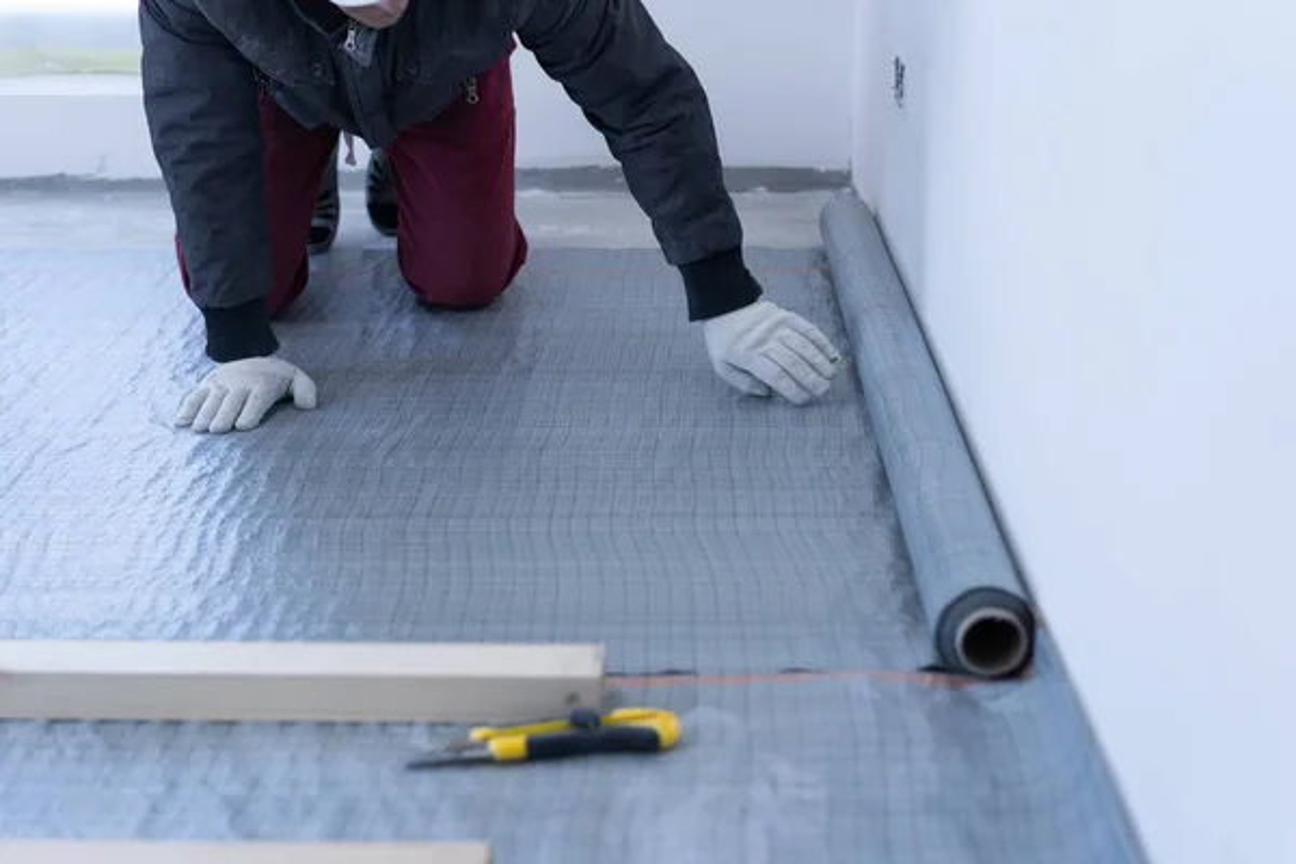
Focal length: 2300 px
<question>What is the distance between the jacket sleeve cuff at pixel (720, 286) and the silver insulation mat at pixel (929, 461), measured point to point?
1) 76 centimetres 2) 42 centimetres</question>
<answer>2) 42 centimetres</answer>
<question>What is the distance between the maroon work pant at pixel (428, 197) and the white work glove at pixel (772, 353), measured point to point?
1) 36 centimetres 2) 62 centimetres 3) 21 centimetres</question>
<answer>2) 62 centimetres</answer>
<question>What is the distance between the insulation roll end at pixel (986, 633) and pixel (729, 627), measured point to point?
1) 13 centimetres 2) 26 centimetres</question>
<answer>2) 26 centimetres</answer>
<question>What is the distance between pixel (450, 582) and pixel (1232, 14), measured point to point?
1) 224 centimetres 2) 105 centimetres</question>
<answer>2) 105 centimetres</answer>
